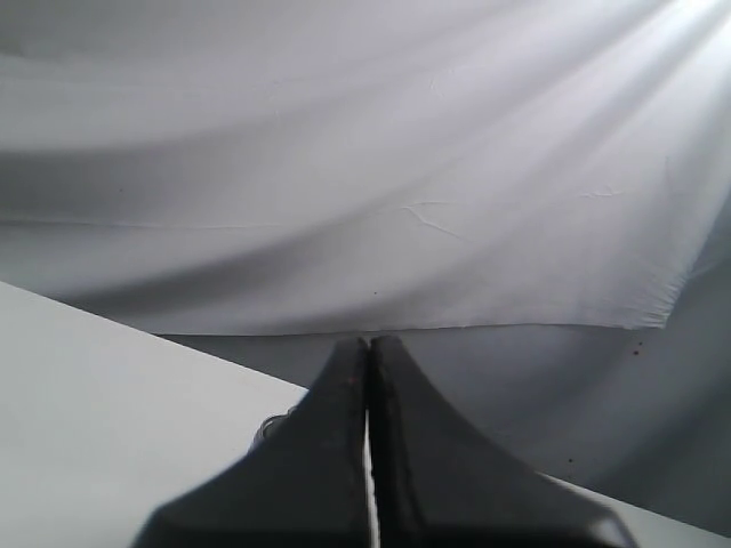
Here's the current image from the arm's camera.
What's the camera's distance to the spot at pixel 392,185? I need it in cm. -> Roughly 91.5 centimetres.
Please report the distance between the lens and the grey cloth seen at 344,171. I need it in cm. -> Roughly 89.8 centimetres.
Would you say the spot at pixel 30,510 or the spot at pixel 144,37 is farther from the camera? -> The spot at pixel 144,37.
